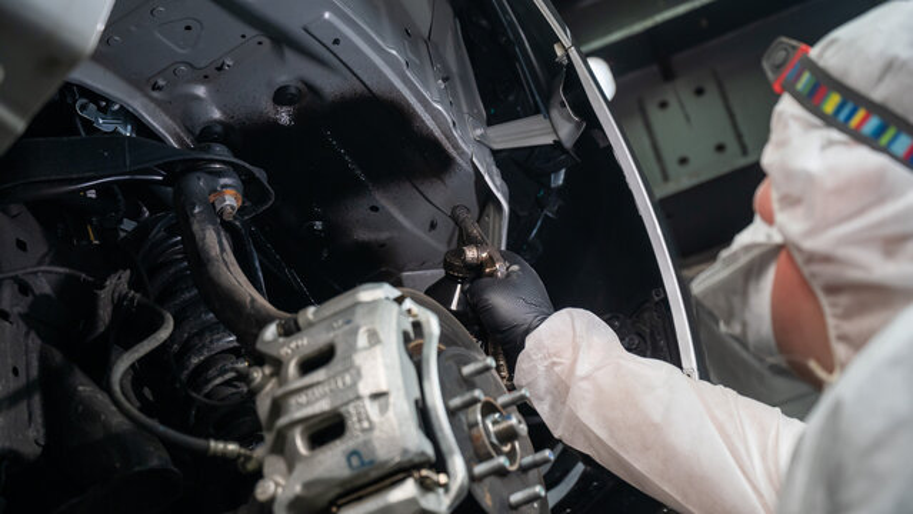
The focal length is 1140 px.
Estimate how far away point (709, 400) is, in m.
1.34
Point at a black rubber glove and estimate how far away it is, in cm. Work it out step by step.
Position in the image: (510, 306)
Endpoints: (510, 370), (512, 253)
Span in the image = sqrt((512 - 510)**2 + (370 - 253)**2) = 117 px
True span ~ 15.1 cm
Distance from the camera = focal length * true span / span in the image = 1140 * 15.1 / 117 = 147.1 cm
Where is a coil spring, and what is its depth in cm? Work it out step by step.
Position in the image: (197, 340)
Endpoints: (152, 220), (237, 440)
Span in the image = sqrt((237 - 152)**2 + (440 - 220)**2) = 236 px
True span ~ 26.5 cm
Distance from the camera = focal length * true span / span in the image = 1140 * 26.5 / 236 = 128.0 cm
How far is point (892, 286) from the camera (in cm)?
96.6
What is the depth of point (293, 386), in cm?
100.4
